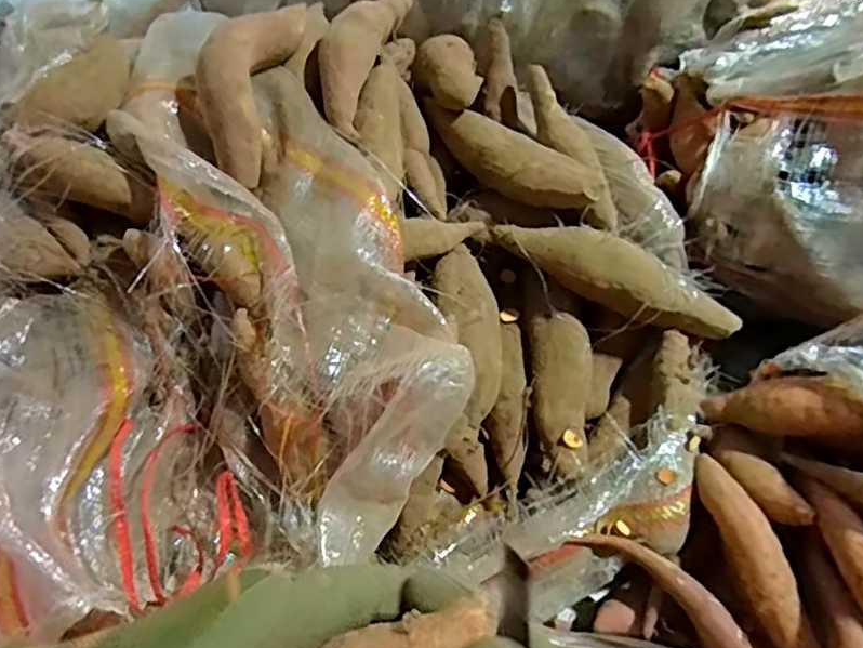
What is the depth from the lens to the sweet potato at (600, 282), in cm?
52.7
